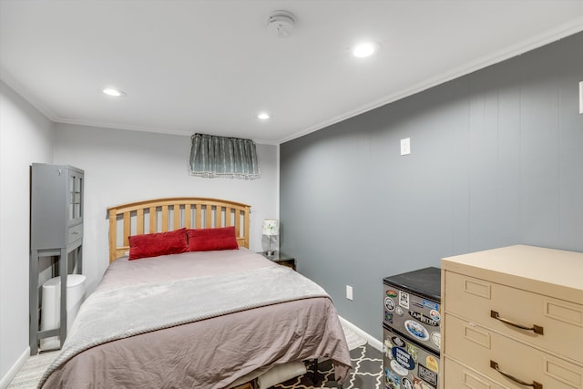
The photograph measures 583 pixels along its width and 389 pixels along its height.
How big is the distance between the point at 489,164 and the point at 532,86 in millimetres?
477

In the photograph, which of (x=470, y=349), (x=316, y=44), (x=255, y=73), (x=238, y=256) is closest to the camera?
(x=470, y=349)

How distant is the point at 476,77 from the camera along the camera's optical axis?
70.2 inches

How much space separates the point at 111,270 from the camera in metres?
2.58

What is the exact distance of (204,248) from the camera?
3328 mm

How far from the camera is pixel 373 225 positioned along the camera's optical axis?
2537 millimetres

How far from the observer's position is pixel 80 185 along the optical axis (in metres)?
3.01

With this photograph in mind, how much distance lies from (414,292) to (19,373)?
2985mm

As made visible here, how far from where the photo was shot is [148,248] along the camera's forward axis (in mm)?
3072

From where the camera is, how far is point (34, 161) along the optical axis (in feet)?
7.96

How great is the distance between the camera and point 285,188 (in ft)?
13.4

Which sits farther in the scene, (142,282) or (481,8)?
(142,282)

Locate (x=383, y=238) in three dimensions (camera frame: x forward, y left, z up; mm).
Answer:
(2434, -833, -394)

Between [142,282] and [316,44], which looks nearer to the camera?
[316,44]

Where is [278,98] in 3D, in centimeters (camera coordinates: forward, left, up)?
(243, 12, 86)

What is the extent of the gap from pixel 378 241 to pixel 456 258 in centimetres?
118

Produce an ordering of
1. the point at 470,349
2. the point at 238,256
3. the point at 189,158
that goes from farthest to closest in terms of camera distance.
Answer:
the point at 189,158 > the point at 238,256 > the point at 470,349

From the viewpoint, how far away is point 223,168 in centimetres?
387

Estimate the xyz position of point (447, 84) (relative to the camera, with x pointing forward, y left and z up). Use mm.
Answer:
(1943, -1124, 793)

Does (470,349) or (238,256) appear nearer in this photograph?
(470,349)

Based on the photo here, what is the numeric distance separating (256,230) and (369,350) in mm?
2274

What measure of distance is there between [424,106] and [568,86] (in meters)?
0.81

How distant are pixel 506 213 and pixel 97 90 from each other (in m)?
3.13
